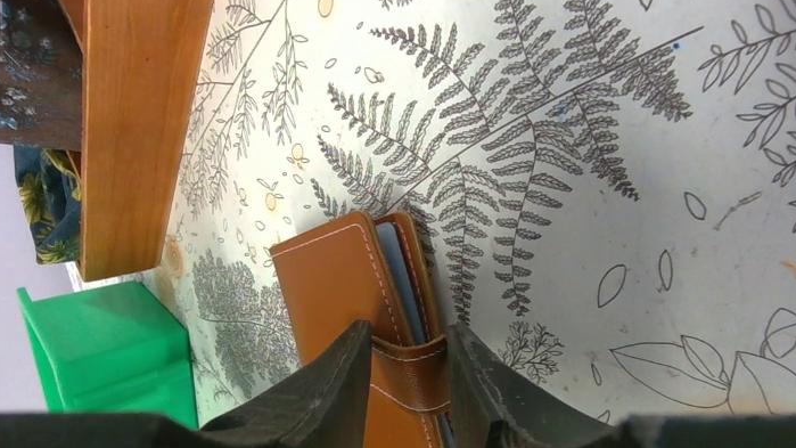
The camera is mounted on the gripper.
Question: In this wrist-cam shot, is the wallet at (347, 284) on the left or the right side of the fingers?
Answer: With respect to the fingers, the wallet is located on the left.

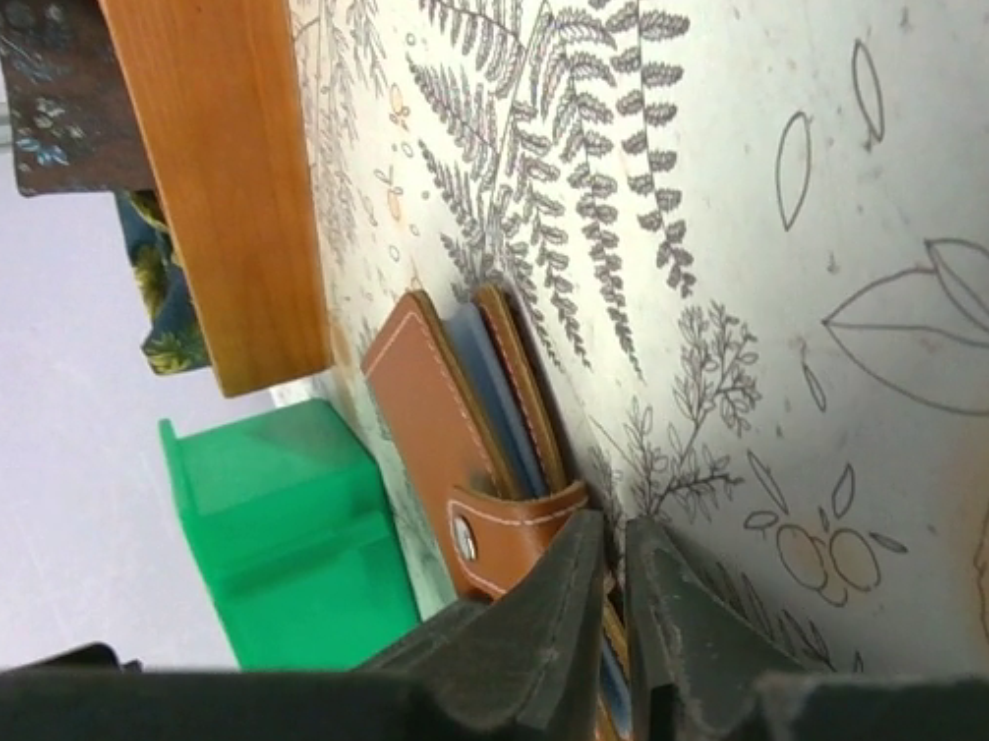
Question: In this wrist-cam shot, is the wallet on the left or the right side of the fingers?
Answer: With respect to the fingers, the wallet is located on the left.

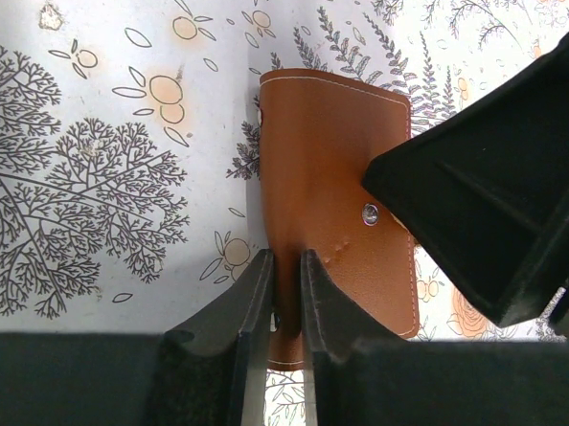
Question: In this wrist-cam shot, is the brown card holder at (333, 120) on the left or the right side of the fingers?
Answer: With respect to the fingers, the brown card holder is located on the right.

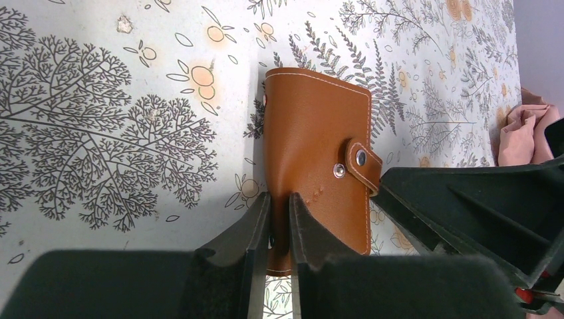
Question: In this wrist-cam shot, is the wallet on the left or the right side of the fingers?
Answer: With respect to the fingers, the wallet is located on the right.

